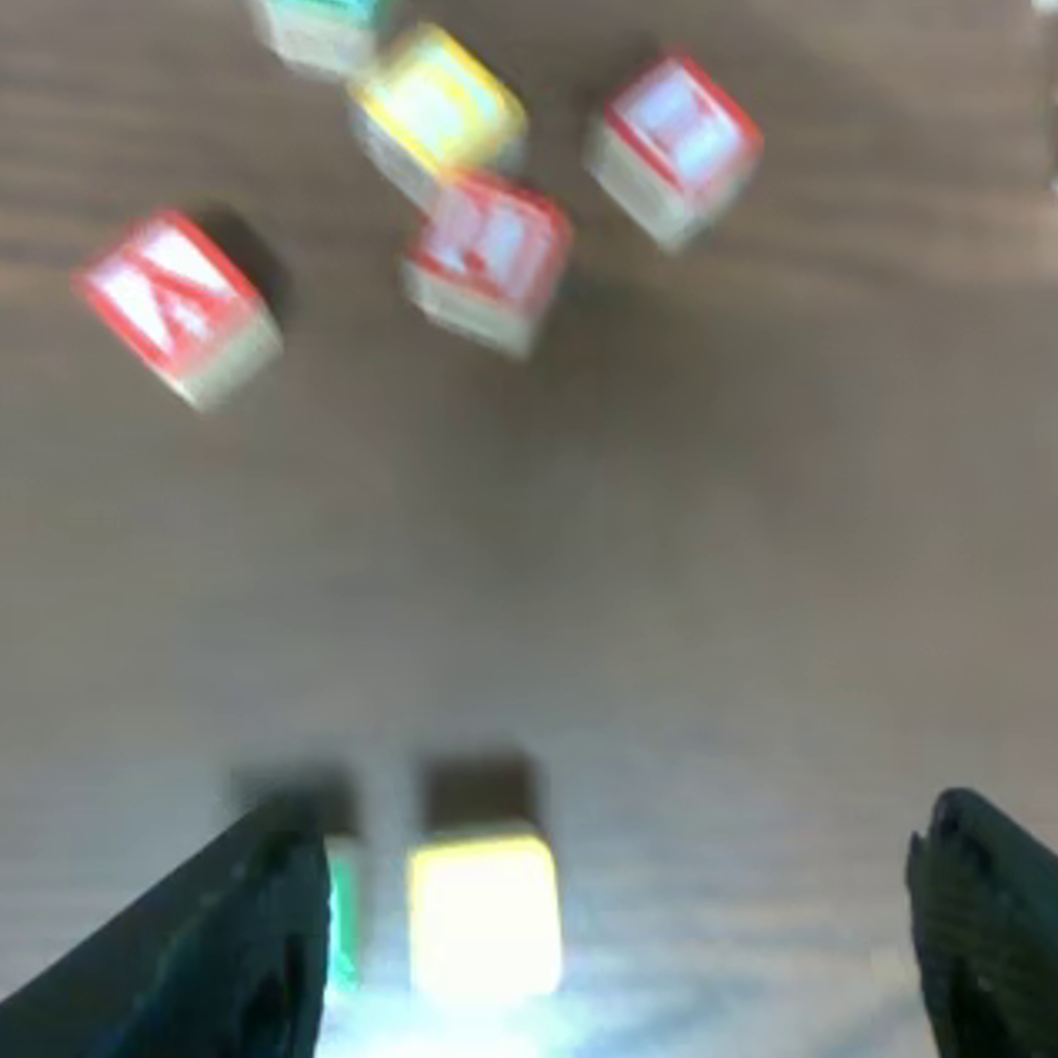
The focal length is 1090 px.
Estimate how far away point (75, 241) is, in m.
0.28
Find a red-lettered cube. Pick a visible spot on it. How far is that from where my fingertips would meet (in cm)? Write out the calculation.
Where the fingertips would meet: pixel (602, 856), depth ~ 9.5 cm
Red-lettered cube: pixel (675, 138), depth ~ 27.8 cm
Ahead = object depth - fingertip depth = 27.8 - 9.5 = 18.3 cm
Right of the fingertips ~ 1.7 cm
Down from the fingertips ~ -11.9 cm
Distance = sqrt(ahead**2 + right**2 + down**2) = sqrt(18.3**2 + 1.7**2 + (-11.9)**2) = 21.9 cm
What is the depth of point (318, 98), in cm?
29.9
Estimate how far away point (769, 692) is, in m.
0.29
